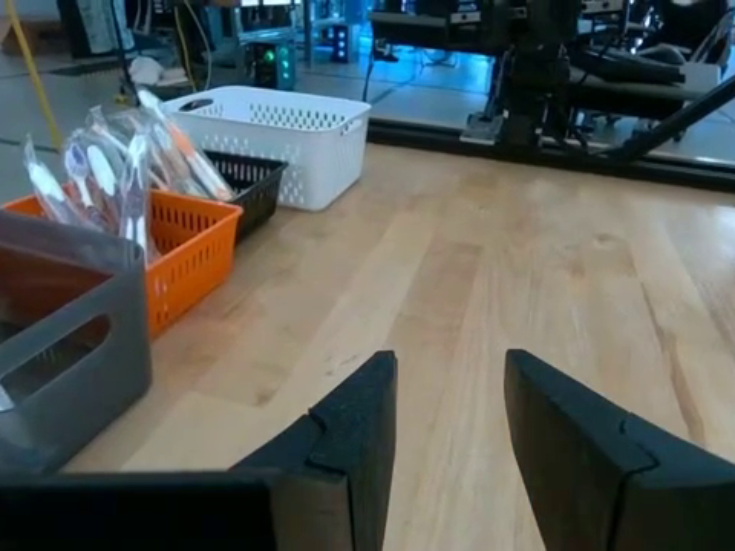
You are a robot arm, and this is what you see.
1. Can you tell me whether pixel (328,166) or the bins at (193,264) is closer to the camera?
the bins at (193,264)
2. Can you tell me whether pixel (264,366) or pixel (535,123) is closer to the camera?
pixel (264,366)
3. Can you tell me whether pixel (323,198) or pixel (392,395) is closer to the camera?
pixel (392,395)
4. Can you tell me whether pixel (0,43) or pixel (705,74) is closer to the camera?
pixel (705,74)
